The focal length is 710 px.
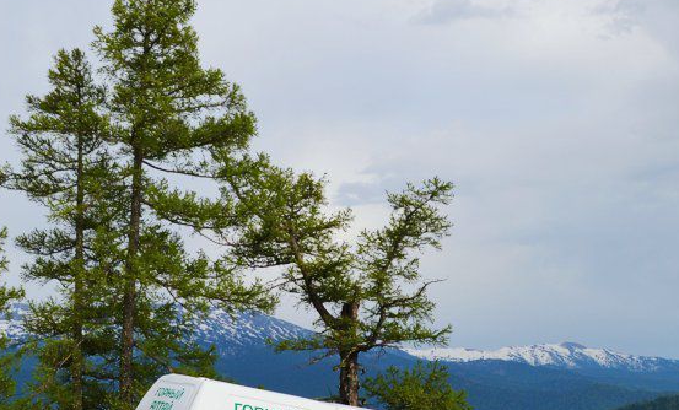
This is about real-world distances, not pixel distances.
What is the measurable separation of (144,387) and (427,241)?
10.6 metres

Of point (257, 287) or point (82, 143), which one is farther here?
point (82, 143)

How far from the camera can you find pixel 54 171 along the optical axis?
1000 inches

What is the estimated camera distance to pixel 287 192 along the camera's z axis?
22.7m

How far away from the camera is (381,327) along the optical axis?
73.7 ft

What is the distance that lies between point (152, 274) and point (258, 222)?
3.78m

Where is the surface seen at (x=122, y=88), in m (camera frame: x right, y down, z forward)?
(-6.55, -3.48, 21.53)

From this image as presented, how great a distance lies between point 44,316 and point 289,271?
24.9ft

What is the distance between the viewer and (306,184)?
23.1m

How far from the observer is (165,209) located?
69.2ft

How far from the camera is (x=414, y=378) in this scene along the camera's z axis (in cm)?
2261

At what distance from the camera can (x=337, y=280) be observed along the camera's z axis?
75.1 ft

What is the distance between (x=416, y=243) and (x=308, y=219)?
3.79 meters

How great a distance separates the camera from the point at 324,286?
75.4 ft

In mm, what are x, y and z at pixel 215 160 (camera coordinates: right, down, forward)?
(-3833, -1368, 22019)

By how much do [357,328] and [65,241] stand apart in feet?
37.6

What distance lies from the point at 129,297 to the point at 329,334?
6363 millimetres

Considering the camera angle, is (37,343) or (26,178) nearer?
(37,343)

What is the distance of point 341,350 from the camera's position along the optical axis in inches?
876

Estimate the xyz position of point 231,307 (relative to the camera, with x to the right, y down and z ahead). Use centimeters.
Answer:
(-320, 305, 2095)
